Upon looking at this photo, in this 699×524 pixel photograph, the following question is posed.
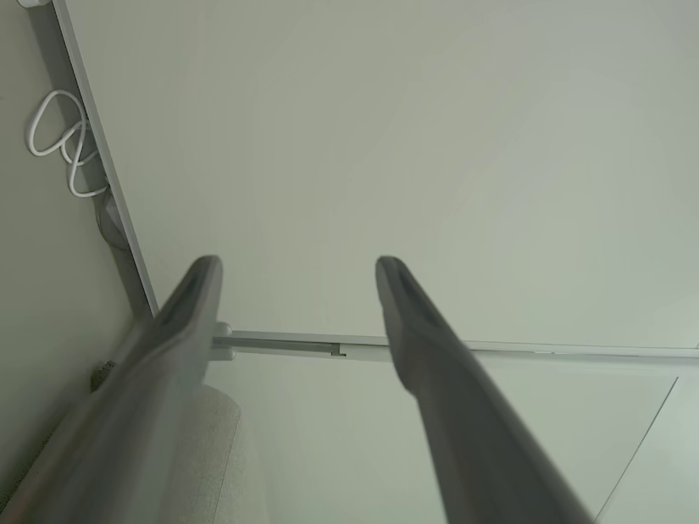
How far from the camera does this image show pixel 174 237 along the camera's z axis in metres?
0.795

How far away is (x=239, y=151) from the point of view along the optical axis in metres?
0.690

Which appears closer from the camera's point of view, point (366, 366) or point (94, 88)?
point (94, 88)

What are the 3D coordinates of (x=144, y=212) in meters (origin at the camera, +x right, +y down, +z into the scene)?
(-0.395, -0.095, 0.763)

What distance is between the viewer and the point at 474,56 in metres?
0.599

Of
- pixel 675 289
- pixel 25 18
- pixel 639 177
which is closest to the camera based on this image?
pixel 25 18

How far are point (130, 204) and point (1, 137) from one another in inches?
9.44

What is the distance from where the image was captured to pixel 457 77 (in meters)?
0.617

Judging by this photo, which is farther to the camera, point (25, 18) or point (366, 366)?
point (366, 366)

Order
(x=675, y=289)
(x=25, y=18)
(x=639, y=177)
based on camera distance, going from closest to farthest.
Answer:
(x=25, y=18) < (x=639, y=177) < (x=675, y=289)

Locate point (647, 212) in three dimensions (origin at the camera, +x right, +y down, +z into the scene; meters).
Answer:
(0.507, -0.085, 0.736)

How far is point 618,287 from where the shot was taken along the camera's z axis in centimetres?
83.1

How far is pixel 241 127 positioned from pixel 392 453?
94.8cm

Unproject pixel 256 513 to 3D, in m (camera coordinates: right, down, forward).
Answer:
(-0.154, 0.415, 0.688)

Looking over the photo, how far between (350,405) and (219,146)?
71.3 cm

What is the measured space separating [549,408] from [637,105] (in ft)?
2.248

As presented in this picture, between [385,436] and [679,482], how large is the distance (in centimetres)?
76.9

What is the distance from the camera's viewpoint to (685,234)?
0.758 meters

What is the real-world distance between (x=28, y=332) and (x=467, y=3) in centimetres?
82.3

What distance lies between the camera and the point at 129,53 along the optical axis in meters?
0.597

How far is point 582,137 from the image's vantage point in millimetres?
666

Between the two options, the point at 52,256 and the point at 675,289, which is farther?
the point at 675,289

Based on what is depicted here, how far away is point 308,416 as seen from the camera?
1.102 metres
